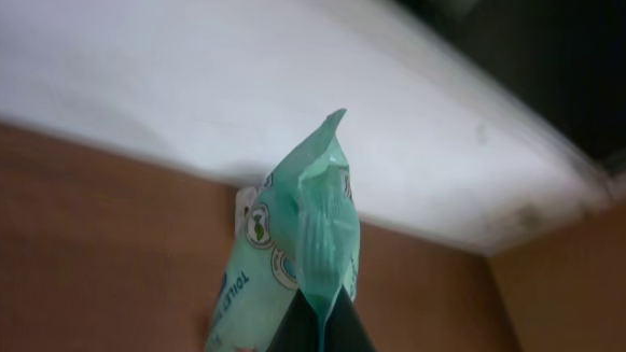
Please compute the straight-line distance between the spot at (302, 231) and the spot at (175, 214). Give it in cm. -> 51.0
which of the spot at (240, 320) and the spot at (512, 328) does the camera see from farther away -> spot at (512, 328)
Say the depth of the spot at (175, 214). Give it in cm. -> 55.3
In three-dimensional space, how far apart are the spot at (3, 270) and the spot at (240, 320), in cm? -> 42.8
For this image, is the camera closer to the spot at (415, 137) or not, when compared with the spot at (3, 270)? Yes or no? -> No.
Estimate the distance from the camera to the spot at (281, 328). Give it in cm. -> 7.0
